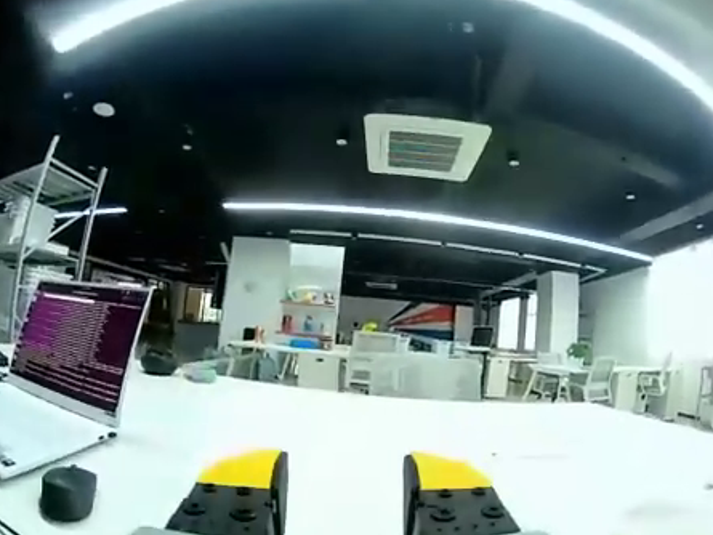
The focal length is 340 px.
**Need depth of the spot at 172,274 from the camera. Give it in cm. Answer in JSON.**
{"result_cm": 506.0}

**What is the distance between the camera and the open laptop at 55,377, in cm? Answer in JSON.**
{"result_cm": 39.2}

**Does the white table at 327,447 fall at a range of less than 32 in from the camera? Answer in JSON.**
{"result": true}

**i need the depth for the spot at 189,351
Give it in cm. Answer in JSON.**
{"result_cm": 480.1}

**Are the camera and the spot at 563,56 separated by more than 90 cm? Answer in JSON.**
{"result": true}

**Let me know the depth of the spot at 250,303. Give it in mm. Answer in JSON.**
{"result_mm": 5124}

